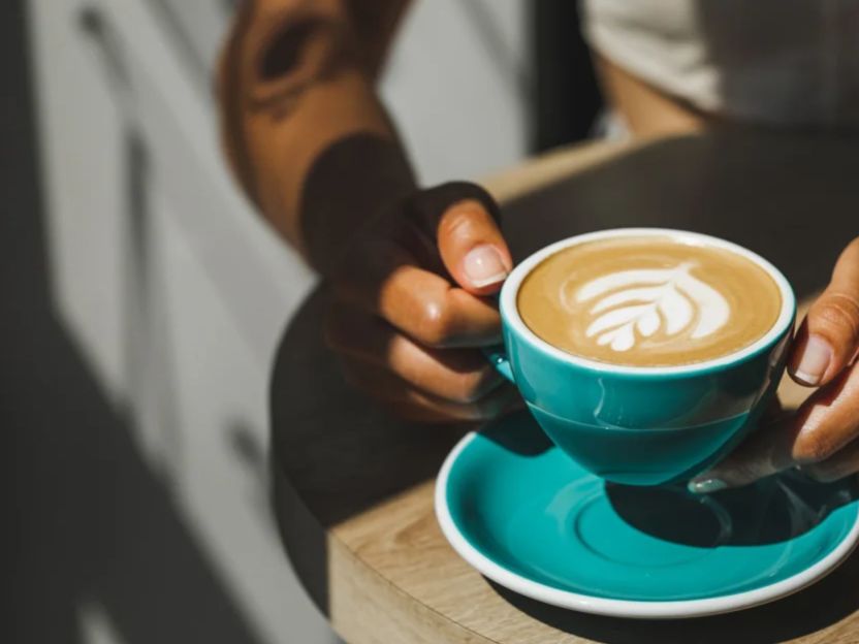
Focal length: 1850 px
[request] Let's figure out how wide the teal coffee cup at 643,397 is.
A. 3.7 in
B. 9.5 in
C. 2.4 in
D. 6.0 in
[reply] A
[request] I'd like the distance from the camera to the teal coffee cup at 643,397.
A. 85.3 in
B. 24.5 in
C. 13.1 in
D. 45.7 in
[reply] B
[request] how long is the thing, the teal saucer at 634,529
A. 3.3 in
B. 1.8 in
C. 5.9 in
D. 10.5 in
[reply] C
